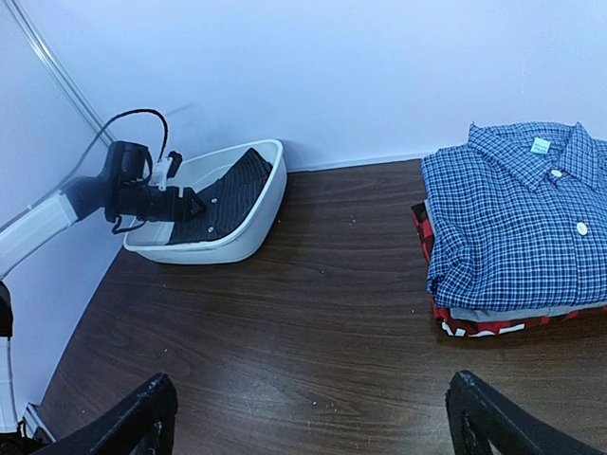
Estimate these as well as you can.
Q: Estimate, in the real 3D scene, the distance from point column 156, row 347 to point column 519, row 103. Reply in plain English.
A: The vector from point column 156, row 347 to point column 519, row 103 has a length of 29.5 in.
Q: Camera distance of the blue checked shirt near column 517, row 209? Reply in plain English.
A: The photo places the blue checked shirt near column 517, row 209 at a depth of 10.2 in.
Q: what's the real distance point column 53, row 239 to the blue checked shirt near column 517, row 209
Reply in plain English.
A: Measured point to point, point column 53, row 239 and the blue checked shirt near column 517, row 209 are 35.7 in apart.
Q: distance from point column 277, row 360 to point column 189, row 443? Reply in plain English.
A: The segment joining point column 277, row 360 and point column 189, row 443 has a length of 7.0 in.
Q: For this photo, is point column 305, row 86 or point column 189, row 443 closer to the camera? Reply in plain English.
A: Weighing point column 305, row 86 against point column 189, row 443 for camera distance, the nearer is point column 189, row 443.
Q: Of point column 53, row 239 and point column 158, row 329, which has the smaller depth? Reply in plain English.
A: Comparing point column 53, row 239 with point column 158, row 329, the nearer to the camera is point column 158, row 329.
